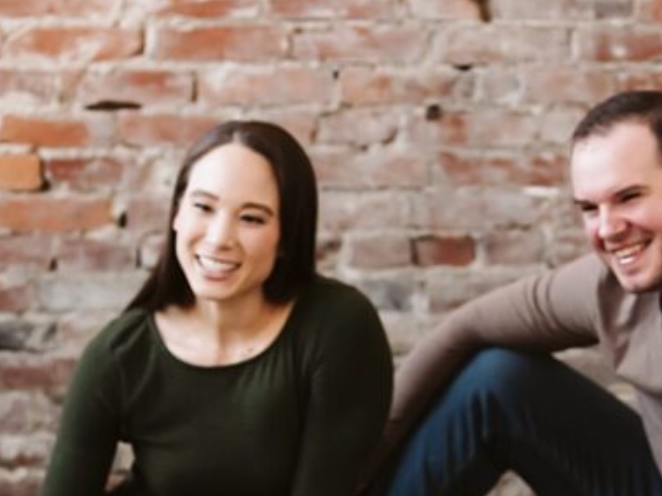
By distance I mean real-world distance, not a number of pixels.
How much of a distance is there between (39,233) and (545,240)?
3.09 feet

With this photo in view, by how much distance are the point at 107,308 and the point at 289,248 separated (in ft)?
2.30

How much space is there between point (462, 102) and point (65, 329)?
0.85m

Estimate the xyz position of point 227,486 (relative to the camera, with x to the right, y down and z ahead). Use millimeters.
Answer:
(-160, 370, 2921)

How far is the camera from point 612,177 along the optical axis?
2785mm

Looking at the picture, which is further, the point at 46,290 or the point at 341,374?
the point at 46,290

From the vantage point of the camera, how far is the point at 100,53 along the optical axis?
138 inches

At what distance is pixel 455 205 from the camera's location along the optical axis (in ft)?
11.6

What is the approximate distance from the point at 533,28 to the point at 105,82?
79cm

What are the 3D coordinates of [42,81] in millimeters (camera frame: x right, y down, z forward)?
(-530, -306, 3506)

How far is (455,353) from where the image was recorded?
3.19m

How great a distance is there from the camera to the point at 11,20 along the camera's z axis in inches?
138

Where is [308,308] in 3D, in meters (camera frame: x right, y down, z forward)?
(-0.04, 0.09, 2.95)

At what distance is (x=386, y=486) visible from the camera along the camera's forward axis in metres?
3.16

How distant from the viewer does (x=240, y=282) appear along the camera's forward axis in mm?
2848

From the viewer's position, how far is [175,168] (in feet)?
11.6

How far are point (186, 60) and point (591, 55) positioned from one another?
2.45ft

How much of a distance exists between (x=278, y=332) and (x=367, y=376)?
0.15 m

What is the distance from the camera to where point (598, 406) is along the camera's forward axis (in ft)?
10.2
